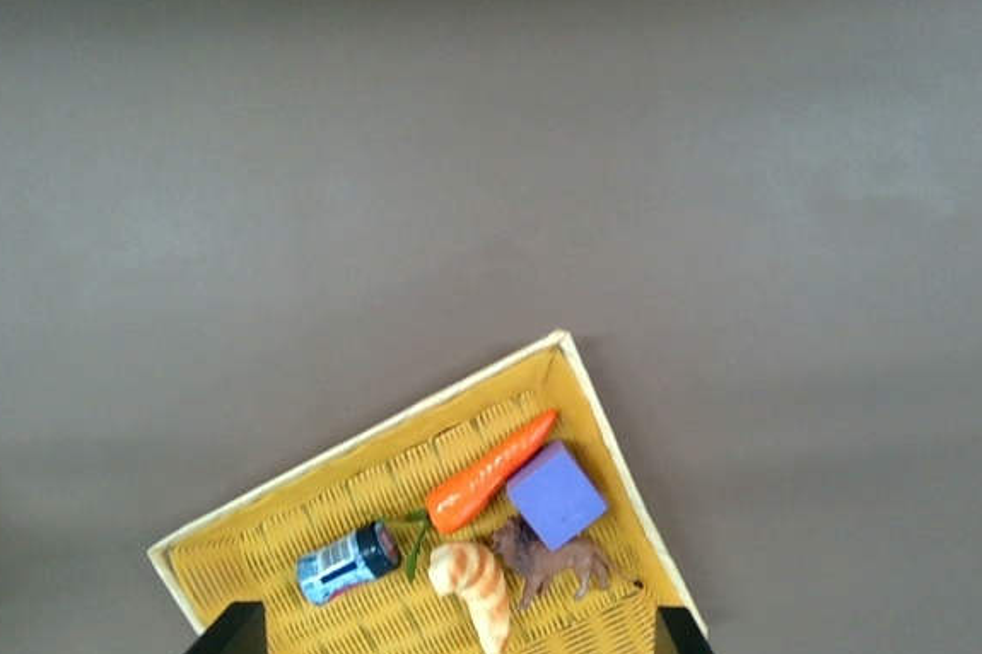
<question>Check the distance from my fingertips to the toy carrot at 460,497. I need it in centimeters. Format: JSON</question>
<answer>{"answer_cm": 39.9}</answer>
